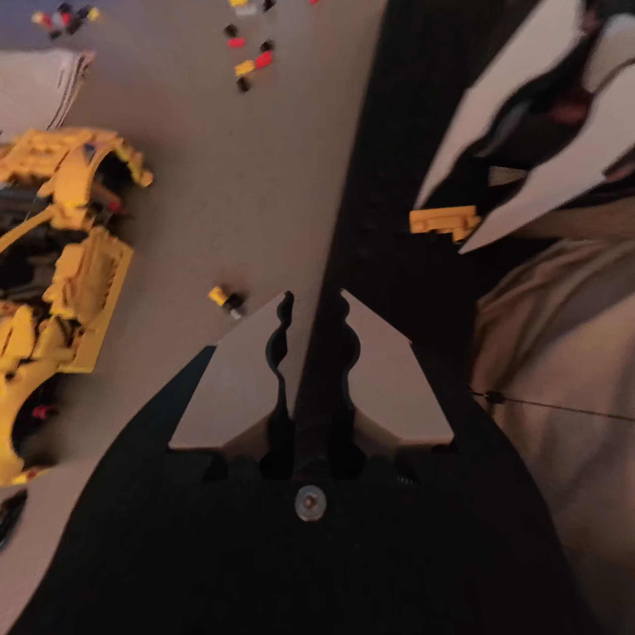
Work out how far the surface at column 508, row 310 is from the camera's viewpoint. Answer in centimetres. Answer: 18.8 cm.
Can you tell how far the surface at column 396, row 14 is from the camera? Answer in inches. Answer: 8.8 in.
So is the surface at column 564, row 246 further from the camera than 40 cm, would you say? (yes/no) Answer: No.
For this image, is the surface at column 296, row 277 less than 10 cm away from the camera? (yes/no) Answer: No.
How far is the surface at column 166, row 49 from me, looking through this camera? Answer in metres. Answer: 0.273 m.
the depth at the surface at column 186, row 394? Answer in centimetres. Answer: 7.5 cm.
